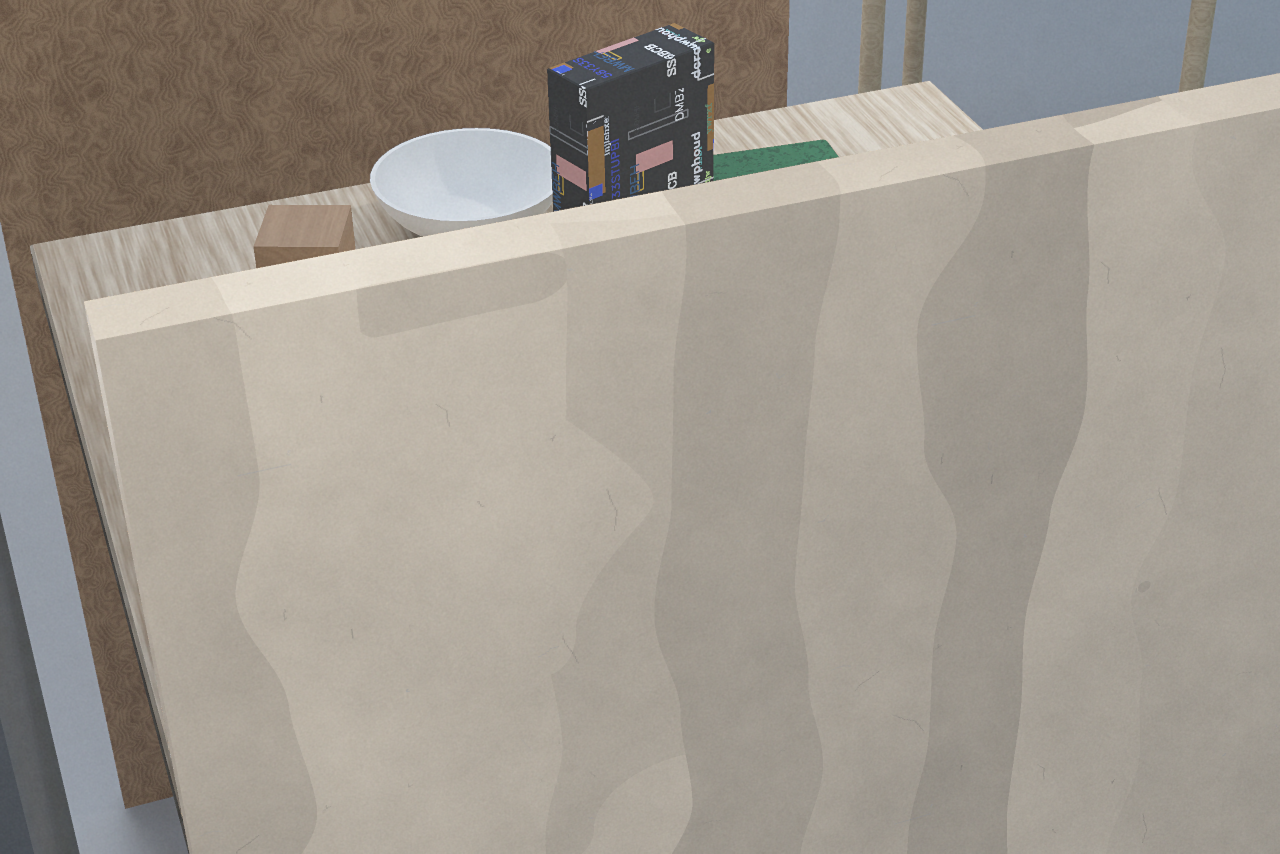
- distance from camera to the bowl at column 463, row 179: 4.6 ft
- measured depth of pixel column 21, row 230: 5.4 ft
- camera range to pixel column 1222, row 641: 2.5 ft
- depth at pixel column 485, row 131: 4.6 ft
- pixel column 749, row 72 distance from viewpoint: 5.9 ft
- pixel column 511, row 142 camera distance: 4.6 ft
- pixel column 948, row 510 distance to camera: 2.2 ft
